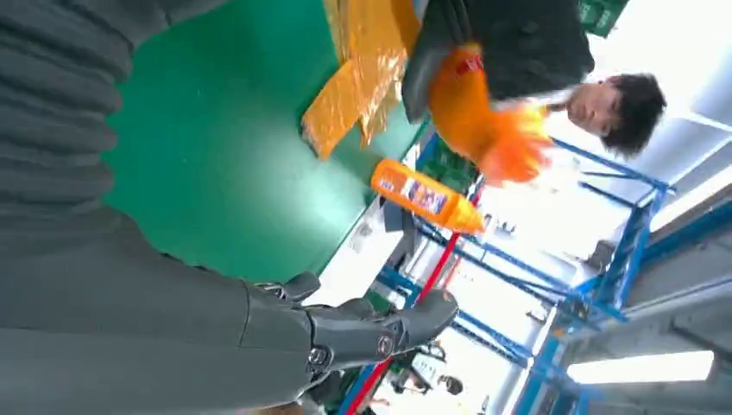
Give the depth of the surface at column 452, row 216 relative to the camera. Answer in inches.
Approximately 29.4 inches.
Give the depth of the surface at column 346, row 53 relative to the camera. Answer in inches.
Approximately 20.8 inches.
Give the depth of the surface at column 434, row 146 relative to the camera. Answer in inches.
Approximately 119.5 inches.
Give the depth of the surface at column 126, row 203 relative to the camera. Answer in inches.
Approximately 13.9 inches.
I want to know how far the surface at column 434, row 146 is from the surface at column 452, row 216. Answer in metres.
That's roughly 2.379 metres.
